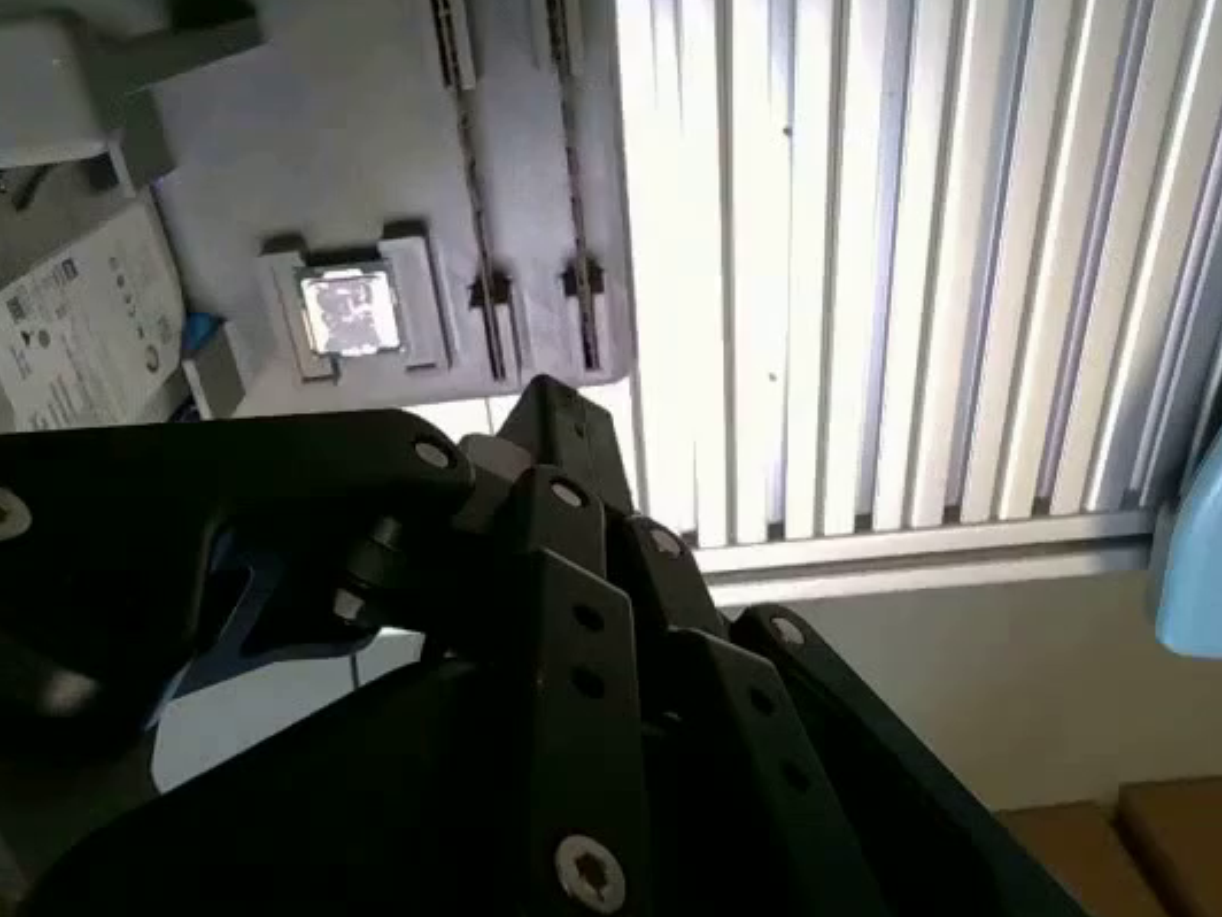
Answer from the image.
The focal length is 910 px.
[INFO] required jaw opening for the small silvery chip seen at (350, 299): 3.5 cm
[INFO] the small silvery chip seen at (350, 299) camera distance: 34.3 cm
